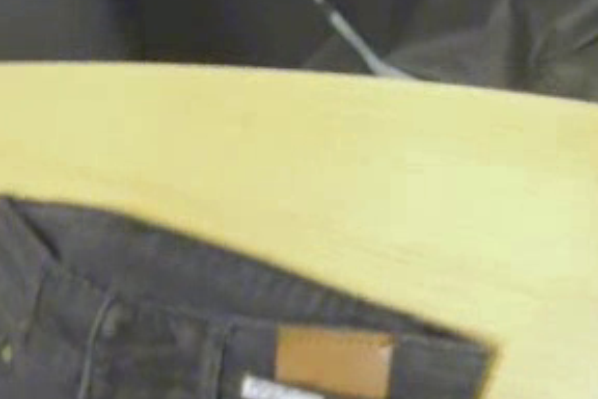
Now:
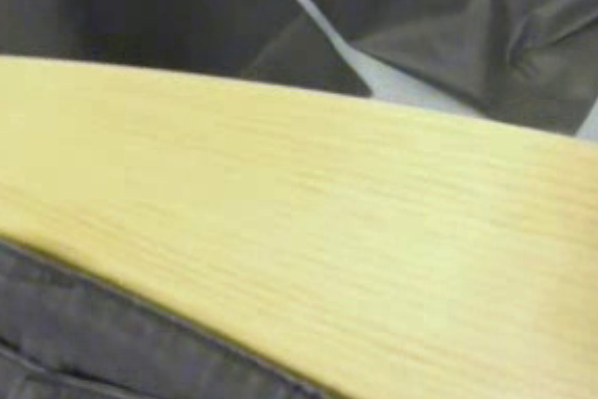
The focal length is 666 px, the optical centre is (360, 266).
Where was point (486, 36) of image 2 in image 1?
[509, 48]
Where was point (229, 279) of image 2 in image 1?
[284, 221]
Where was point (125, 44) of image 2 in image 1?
[173, 64]
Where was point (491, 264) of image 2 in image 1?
[482, 191]
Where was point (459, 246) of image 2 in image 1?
[458, 180]
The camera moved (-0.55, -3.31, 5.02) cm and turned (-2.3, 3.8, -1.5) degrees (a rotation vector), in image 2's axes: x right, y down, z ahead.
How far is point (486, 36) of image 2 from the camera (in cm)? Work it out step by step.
In image 1: (509, 48)
Lens distortion: too large to triangulate
Depth by eye ≈ 91.1 cm
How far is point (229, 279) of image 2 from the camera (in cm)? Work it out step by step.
In image 1: (284, 221)
Lens distortion: too large to triangulate
Depth by eye ≈ 18.7 cm
